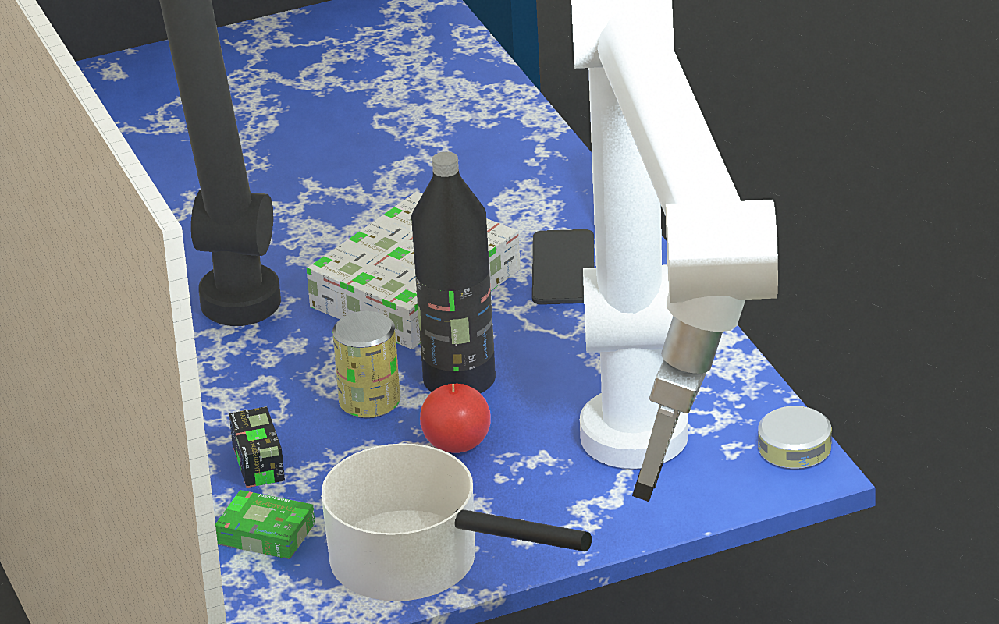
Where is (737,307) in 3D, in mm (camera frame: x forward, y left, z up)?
(3653, -233, 4)

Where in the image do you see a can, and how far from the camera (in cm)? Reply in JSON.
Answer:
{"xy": [794, 437], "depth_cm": 430.7}

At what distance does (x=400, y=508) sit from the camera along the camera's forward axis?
4.276 metres

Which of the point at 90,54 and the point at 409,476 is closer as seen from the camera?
the point at 409,476

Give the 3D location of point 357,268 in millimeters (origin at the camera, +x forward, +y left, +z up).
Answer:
(4601, 176, 53)

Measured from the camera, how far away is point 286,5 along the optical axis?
526.4cm

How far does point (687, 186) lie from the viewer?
367.9 centimetres

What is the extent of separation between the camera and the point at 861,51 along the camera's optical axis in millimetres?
6333

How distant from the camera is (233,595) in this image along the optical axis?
13.674ft

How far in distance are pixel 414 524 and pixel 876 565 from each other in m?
1.106

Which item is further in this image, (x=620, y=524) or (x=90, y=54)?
(x=90, y=54)

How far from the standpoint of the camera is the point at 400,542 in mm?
4097

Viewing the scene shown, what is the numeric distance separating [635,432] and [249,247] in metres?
0.561

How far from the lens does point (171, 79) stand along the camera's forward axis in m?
5.124

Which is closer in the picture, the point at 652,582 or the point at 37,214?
the point at 37,214

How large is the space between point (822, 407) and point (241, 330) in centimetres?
118.6

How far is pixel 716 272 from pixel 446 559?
668 millimetres

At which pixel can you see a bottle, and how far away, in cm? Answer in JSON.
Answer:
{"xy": [453, 281], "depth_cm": 437.0}

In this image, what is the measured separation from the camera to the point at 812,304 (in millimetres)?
5704
